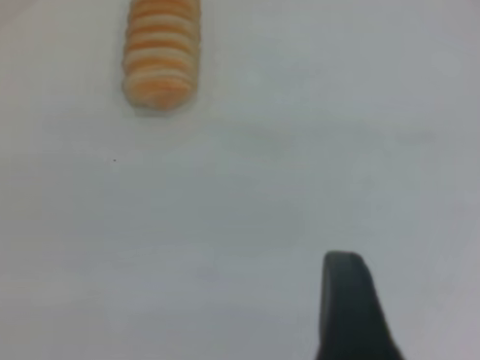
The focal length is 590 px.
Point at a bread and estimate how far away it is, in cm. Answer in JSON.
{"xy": [161, 40], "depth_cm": 48.1}
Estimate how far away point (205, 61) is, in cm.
53.3
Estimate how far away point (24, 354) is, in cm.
39.8
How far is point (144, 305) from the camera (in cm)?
42.0
